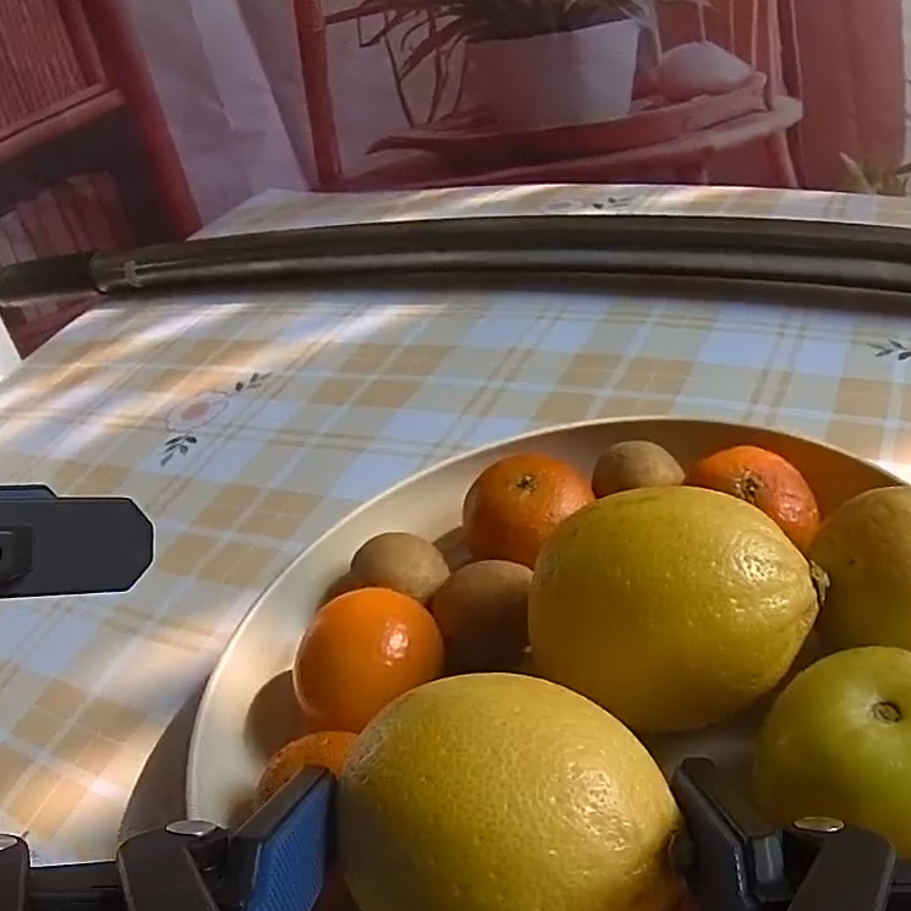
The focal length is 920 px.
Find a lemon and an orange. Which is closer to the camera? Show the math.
Lemon: at (503, 817), depth ≈ 11.2 cm
Orange: at (367, 646), depth ≈ 20.9 cm
Comparison: 11.2 < 20.9
Closer: lemon
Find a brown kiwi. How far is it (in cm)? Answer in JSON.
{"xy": [483, 602], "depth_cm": 22.6}
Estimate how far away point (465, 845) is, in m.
0.111
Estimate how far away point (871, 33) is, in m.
0.661
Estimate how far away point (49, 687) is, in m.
0.272
